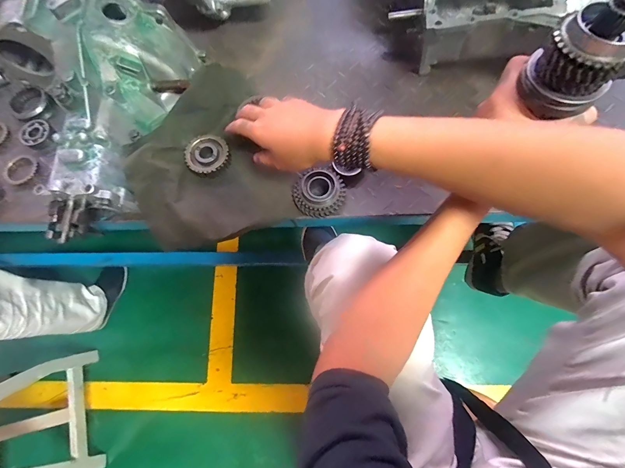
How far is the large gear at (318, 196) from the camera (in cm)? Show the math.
Edge pixels: (291, 193), (346, 193)
Real span ≈ 8.4 cm
Span in the image = 346 − 291 = 55 px
Focal length ≈ 300 px
Depth = focal length × real span ÷ span in the image = 300 × 8.4 ÷ 55 = 45.8 cm
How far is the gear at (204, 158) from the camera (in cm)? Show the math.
Edge pixels: (183, 155), (230, 155)
Real span ≈ 7.4 cm
Span in the image = 230 − 183 = 47 px
Depth = focal length × real span ÷ span in the image = 300 × 7.4 ÷ 47 = 47.2 cm
